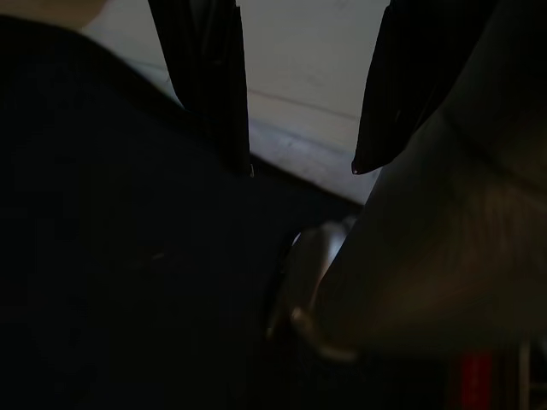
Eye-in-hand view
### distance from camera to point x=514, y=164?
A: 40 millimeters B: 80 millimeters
B: 80 millimeters

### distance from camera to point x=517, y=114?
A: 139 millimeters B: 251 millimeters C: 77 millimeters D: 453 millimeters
C: 77 millimeters

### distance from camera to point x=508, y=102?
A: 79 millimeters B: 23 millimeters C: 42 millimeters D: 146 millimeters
A: 79 millimeters

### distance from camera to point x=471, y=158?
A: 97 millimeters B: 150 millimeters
A: 97 millimeters

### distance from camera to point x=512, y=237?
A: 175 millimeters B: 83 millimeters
B: 83 millimeters

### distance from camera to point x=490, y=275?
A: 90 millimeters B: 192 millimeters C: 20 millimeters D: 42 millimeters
A: 90 millimeters

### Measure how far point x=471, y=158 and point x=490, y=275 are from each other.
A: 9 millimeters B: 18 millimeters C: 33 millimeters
C: 33 millimeters

